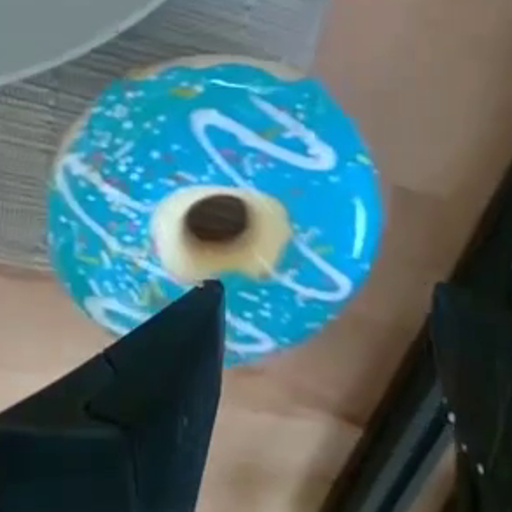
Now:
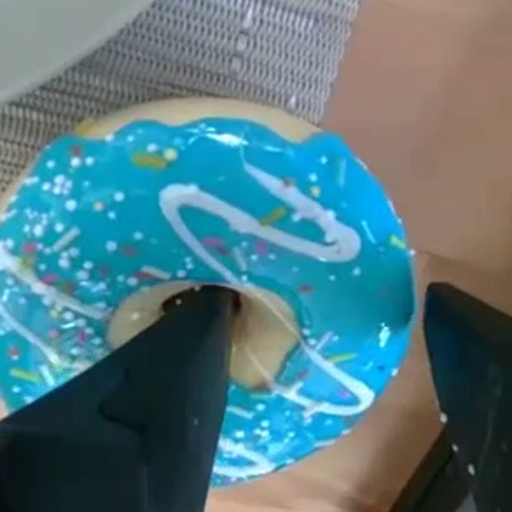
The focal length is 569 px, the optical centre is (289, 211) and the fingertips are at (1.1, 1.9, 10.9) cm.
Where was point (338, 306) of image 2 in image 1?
[319, 206]
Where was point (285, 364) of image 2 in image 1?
[280, 254]
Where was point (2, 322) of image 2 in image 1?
[75, 216]
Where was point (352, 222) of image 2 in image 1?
[328, 141]
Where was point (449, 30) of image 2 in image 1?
[402, 5]
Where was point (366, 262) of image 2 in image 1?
[339, 172]
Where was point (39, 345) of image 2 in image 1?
[101, 234]
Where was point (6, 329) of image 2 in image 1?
[77, 221]
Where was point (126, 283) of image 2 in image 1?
[166, 184]
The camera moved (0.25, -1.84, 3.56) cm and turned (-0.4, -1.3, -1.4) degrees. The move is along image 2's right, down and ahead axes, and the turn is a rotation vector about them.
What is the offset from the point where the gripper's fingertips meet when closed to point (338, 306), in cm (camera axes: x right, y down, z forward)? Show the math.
In image 1: (319, 206)
Lens distortion: small
With the camera's turn undone = (319, 206) rotated by (0.4, 1.3, 1.4) degrees = (332, 203)
Disparity in y = 203 - 306 = -103 px
Pixels from centre = 203 - 211 = -8 px
Depth = (focal length * move down - pixels from centre * move ahead) / disparity = (569 * (-1.84) - (-8) * 3.56) / (-103) = (-1046.96 - (-28.48)) / (-103) = -1018.48 / (-103) = 9.9 cm
Right of the camera = (x - centre x) * depth / focal length = (338 - 289) * 9.9 / 569 = 0.9 cm
Down from the camera = (y - centre y) * depth / focal length = (306 - 211) * 9.9 / 569 = 1.7 cm
Offset = (right, down, depth) - fingertips = (0.9, 1.7, 9.9) - (1.1, 1.9, 10.9) = (-0.2, -0.2, -1.0) cm
Is that point where the fingertips would close? yes
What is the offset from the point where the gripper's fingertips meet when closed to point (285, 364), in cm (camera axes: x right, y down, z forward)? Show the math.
In image 1: (280, 254)
Lens distortion: small
With the camera's turn undone = (280, 254) rotated by (0.4, 1.3, 1.4) degrees = (292, 250)
Disparity in y = 250 - 364 = -114 px
Pixels from centre = 250 - 211 = 39 px
Depth = (focal length * move down - pixels from centre * move ahead) / disparity = (569 * (-1.84) - 39 * 3.56) / (-114) = (-1046.96 - 138.84) / (-114) = -1185.8 / (-114) = 10.4 cm
Right of the camera = (x - centre x) * depth / focal length = (285 - 289) * 10.4 / 569 = -0.1 cm
Down from the camera = (y - centre y) * depth / focal length = (364 - 211) * 10.4 / 569 = 2.8 cm
Offset = (right, down, depth) - fingertips = (-0.1, 2.8, 10.4) - (1.1, 1.9, 10.9) = (-1.2, 0.9, -0.5) cm
Is that point where the fingertips would close? yes
